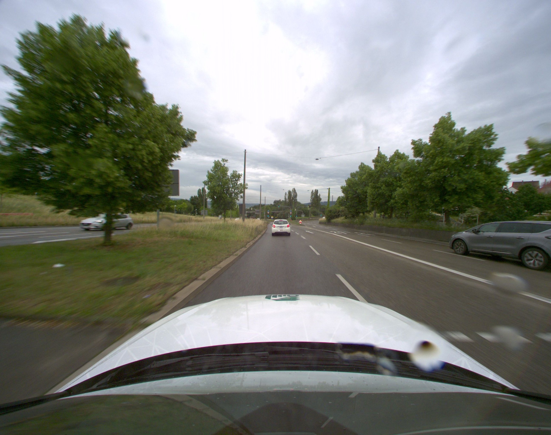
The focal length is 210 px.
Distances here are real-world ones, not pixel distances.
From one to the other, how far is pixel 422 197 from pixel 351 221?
1925cm

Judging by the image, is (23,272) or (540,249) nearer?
(23,272)

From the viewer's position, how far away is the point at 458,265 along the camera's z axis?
6976 millimetres

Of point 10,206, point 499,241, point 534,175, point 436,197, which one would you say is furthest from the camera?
point 10,206

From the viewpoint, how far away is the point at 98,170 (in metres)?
6.31

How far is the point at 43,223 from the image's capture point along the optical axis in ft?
68.1

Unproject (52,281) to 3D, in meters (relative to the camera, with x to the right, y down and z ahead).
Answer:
(-4.46, 1.26, 4.05)

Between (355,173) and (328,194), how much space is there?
3003 cm

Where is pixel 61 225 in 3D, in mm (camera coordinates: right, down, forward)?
(-23326, 932, 22093)

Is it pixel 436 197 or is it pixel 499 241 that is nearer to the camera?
pixel 499 241

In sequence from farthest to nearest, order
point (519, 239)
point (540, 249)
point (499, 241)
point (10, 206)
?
1. point (10, 206)
2. point (499, 241)
3. point (519, 239)
4. point (540, 249)

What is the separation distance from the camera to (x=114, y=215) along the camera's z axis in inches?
296

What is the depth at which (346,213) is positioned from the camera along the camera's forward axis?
43704mm

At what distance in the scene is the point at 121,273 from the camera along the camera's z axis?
4906mm

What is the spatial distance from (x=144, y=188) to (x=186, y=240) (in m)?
3.64

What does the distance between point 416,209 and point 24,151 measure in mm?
24686

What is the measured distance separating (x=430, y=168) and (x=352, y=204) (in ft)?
67.4

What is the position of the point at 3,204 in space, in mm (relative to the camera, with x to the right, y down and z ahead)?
(-36998, -1507, 27620)

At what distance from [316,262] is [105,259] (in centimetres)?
630

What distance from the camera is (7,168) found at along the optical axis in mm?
6208

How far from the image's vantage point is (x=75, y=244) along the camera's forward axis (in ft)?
27.5

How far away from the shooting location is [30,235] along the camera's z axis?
39.5 ft
